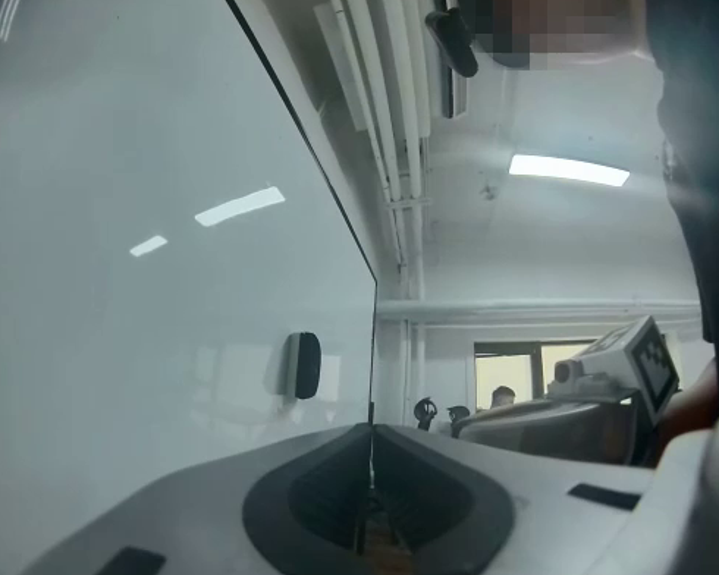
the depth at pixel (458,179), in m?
2.466 metres.
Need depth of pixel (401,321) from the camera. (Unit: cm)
270.3 centimetres.
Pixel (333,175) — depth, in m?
1.534 metres.
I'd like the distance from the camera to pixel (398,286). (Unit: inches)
116.1 inches.
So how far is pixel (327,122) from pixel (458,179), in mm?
1754 millimetres.
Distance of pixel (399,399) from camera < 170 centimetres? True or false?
False.
